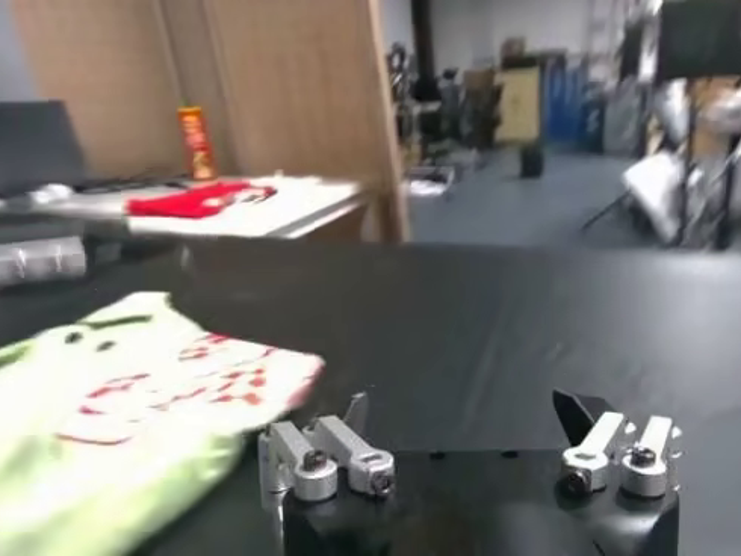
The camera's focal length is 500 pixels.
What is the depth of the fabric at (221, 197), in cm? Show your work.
Real size ≈ 29.7 cm
Endpoints: (132, 215), (273, 187)
Size in the image = sqrt((273 - 132)^2 + (215 - 187)^2) = 144 px
Distance from the camera = focal length * real size / size in the image = 500 * 29.7 / 144 = 103.1 cm
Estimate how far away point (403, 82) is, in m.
4.055
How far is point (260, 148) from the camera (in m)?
1.611
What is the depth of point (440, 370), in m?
0.394
